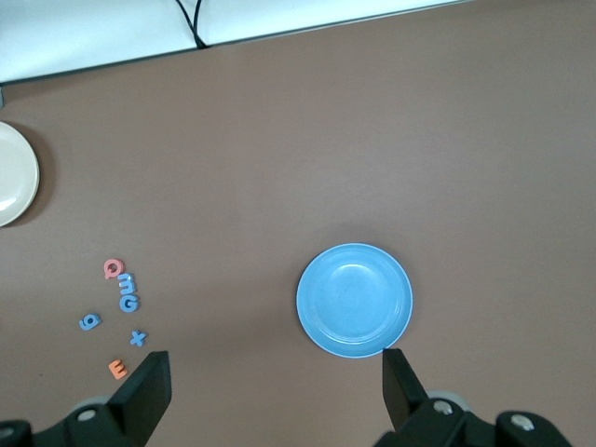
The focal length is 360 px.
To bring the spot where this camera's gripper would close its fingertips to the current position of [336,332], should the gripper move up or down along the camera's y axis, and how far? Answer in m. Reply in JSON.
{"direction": "down", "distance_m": 0.131}

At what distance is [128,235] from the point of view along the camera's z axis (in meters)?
0.657

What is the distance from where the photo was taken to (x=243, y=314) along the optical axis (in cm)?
64.8

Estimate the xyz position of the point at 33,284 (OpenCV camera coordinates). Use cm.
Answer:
(-49.6, 11.1, 66.4)

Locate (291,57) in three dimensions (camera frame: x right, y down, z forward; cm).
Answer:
(-1.6, -30.2, 64.6)

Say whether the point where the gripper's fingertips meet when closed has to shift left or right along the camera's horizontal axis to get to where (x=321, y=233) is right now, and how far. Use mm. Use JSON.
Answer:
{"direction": "right", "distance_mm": 49}

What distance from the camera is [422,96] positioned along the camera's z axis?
2.084 ft

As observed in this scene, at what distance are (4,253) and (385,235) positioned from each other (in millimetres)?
705

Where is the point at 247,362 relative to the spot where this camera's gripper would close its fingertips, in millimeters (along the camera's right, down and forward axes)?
(-85, 189, 484)

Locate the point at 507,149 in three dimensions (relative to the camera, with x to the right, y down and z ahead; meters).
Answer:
(0.365, -0.133, 0.629)

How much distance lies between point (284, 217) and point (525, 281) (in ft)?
1.440

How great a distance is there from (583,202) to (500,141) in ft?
0.587

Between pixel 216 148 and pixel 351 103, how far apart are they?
10.04 inches

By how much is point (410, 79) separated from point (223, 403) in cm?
67.2

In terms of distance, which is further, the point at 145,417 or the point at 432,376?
the point at 432,376

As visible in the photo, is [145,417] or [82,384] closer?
[145,417]

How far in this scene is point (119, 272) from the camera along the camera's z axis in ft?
2.138

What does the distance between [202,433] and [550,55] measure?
91.7cm

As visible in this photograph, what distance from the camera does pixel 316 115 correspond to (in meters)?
0.644

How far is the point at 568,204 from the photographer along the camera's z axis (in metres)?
0.624

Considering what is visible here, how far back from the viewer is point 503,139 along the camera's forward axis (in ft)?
2.063

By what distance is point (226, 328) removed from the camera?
25.57 inches

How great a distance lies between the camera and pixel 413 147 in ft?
2.086

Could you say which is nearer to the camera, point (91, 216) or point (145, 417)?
point (145, 417)

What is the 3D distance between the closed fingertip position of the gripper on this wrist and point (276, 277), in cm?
48.5
